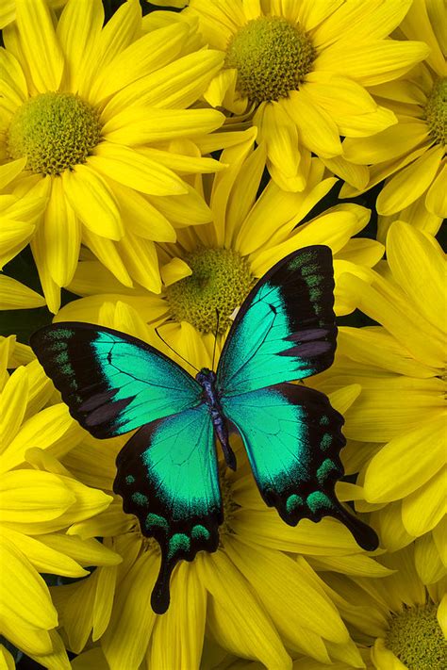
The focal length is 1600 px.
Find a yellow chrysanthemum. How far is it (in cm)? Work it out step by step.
Location: (232, 253)
Edge pixels: (57, 318), (356, 205)
Size in the image = √((356 − 57)² + (318 − 205)²) = 320 px
True size ≈ 9.6 cm
Depth = focal length × true size / size in the image = 1600 × 9.6 / 320 = 48.0 cm
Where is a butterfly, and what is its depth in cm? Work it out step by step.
Location: (214, 406)
Edge pixels: (92, 434), (330, 364)
Size in the image = √((330 − 92)² + (434 − 364)²) = 248 px
True size ≈ 6.2 cm
Depth = focal length × true size / size in the image = 1600 × 6.2 / 248 = 40.0 cm
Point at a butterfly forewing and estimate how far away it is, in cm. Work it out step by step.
Location: (111, 377)
Edge pixels: (30, 343), (194, 405)
Size in the image = √((194 − 30)² + (405 − 343)²) = 175 px
True size ≈ 4.4 cm
Depth = focal length × true size / size in the image = 1600 × 4.4 / 175 = 40.2 cm
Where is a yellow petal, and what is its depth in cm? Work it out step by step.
Location: (159, 124)
Edge pixels: (103, 129), (224, 118)
Size in the image = √((224 − 103)² + (129 − 118)²) = 121 px
True size ≈ 3.4 cm
Depth = focal length × true size / size in the image = 1600 × 3.4 / 121 = 45.0 cm
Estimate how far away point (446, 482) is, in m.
0.436
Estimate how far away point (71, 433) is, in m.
0.428
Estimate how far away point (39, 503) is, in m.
0.413
